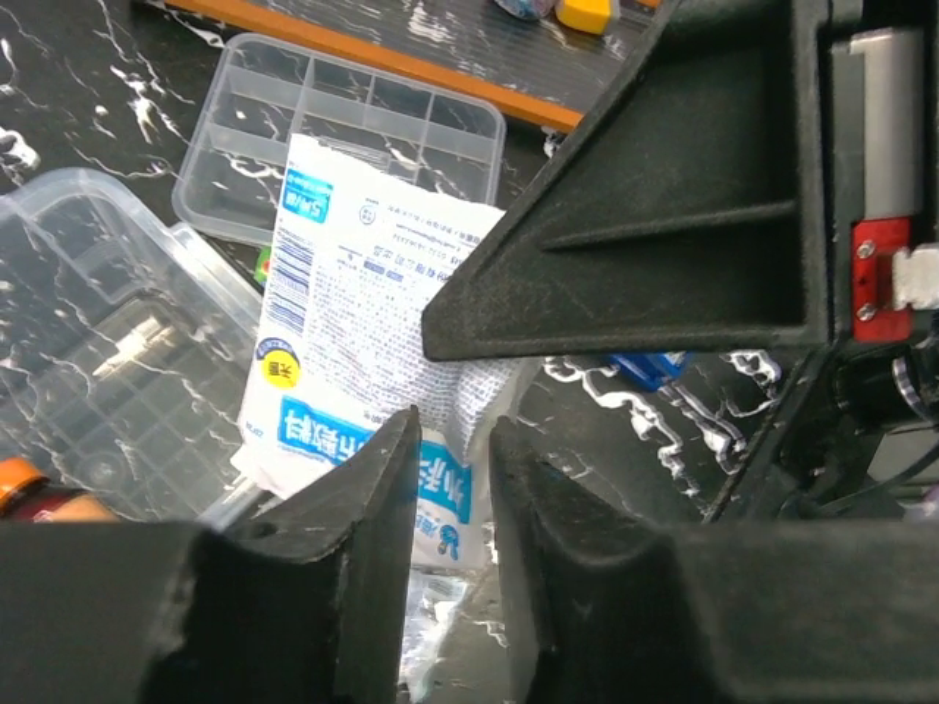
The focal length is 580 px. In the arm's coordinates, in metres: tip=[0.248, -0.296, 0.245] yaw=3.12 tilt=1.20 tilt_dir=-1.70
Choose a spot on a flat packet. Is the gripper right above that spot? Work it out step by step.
Flat packet: at (368, 280)
Going straight down, the gripper lands at: (451, 429)
Offset right in the image ≈ -0.025 m
Offset up in the image ≈ 0.035 m
Image right, in the arm's axes = (cos(yaw), sin(yaw)) = (cos(3.12), sin(3.12)) = (-1.000, 0.022)
Image up, in the arm's axes = (-sin(yaw), cos(yaw)) = (-0.022, -1.000)
Move = offset right × image right + offset up × image up = -0.025 × (-1.000, 0.022) + 0.035 × (-0.022, -1.000) = (0.024, -0.036) m
New position = tip + move = (0.248, -0.296) + (0.024, -0.036) = (0.272, -0.332) m
Distance to move = √(0.024² + (-0.036)²) = 0.043 m
Lined up (within 0.02 m)? 0.043 ≥ 0.02, so no
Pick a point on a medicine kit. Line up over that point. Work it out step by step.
Medicine kit: at (88, 251)
Going straight down, the gripper lands at: (451, 429)
Offset right in the image ≈ -0.159 m
Offset up in the image ≈ 0.116 m
Image right, in the arm's axes = (cos(yaw), sin(yaw)) = (cos(3.12), sin(3.12)) = (-1.000, 0.022)
Image up, in the arm's axes = (-sin(yaw), cos(yaw)) = (-0.022, -1.000)
Move = offset right × image right + offset up × image up = -0.159 × (-1.000, 0.022) + 0.116 × (-0.022, -1.000) = (0.156, -0.119) m
New position = tip + move = (0.248, -0.296) + (0.156, -0.119) = (0.404, -0.415) m
Distance to move = √(0.156² + (-0.119)²) = 0.196 m
Lined up to begin with (within 0.02 m)? 0.196 ≥ 0.02, so no
